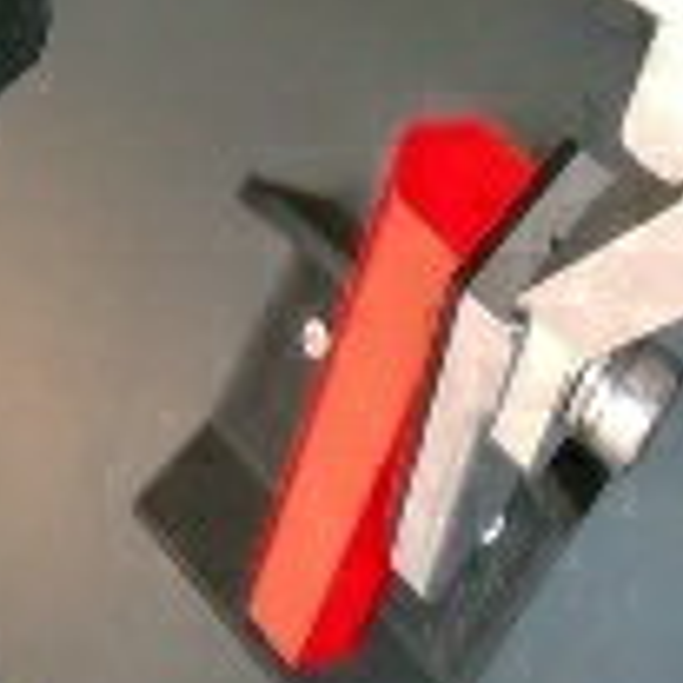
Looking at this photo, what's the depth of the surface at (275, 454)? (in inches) 15.1 inches
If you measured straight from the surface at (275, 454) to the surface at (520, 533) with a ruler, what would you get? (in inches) 3.5 inches
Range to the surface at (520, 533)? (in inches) 14.0 inches
